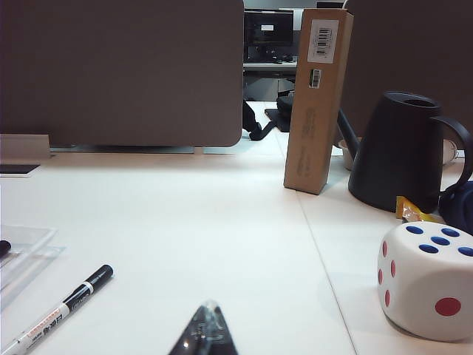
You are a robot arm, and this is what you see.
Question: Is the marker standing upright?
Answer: No, it's lying flat.

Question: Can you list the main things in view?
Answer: A marker, a clear plastic tray, a tall cardboard box, a dark mug, a big white die with red and blue dots, dark panels and a monitor in the background.

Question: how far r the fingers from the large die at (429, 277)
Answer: Straight-line range from the fingertips to the large die at (429, 277): 26.0 centimetres.

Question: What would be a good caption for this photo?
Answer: A white desk with office clutter, seen from a robot's gripper camera.

